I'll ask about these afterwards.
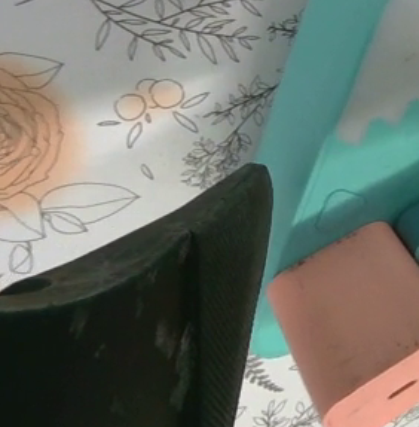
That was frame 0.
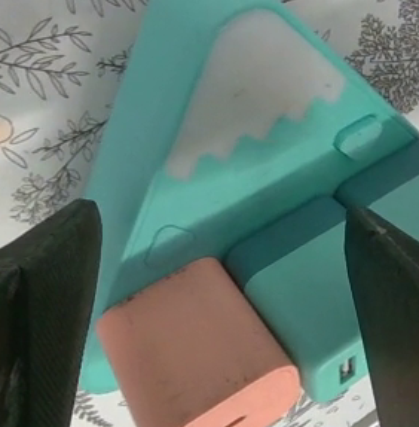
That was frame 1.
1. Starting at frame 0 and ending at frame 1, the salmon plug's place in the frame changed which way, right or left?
left
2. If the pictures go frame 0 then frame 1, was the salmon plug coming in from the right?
yes
